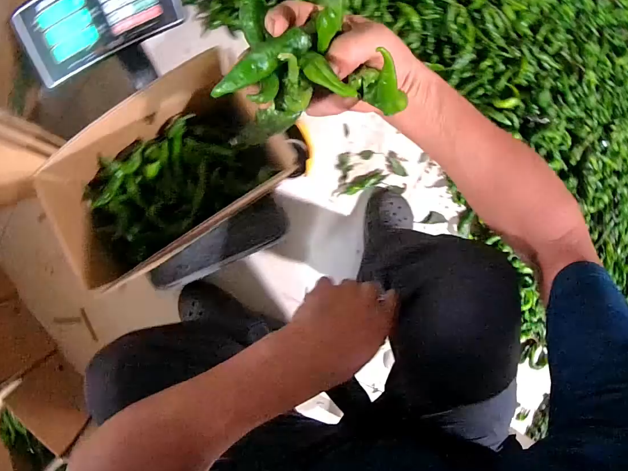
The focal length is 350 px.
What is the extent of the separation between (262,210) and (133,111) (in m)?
0.313

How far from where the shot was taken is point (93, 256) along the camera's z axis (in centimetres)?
42.7

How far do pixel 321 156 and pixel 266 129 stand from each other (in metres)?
0.470

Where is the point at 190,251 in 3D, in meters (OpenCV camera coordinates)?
(-0.219, 0.031, 0.601)

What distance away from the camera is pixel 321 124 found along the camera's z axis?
734 mm

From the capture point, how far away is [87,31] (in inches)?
13.95

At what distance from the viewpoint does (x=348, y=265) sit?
76.1 cm

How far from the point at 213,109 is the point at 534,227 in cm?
44.9

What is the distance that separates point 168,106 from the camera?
419 millimetres

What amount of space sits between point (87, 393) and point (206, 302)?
0.402 m

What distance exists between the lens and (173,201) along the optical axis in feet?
1.557

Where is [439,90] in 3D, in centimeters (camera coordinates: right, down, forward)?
(11.2, -12.6, 27.7)

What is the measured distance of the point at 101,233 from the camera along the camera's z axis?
0.434m

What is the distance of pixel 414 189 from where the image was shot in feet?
2.559

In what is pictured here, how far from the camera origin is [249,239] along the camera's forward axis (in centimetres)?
63.9

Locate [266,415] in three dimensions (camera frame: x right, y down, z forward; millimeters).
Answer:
(-35, 137, 239)
